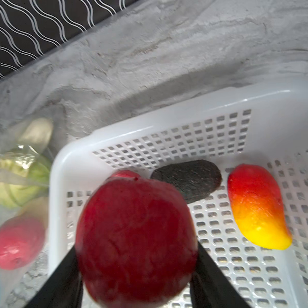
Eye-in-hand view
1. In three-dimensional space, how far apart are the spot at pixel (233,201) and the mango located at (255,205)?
Somewhere around 0.8 inches.
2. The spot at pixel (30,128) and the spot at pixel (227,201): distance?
That's roughly 13.6 inches.
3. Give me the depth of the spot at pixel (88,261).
It's about 2.6 inches away.
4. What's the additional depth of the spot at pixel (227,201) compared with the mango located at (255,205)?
1.9 inches behind.
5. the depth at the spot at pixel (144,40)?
Maybe 12.2 inches.
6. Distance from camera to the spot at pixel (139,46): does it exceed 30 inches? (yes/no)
No
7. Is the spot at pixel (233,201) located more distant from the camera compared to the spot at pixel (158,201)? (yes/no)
Yes
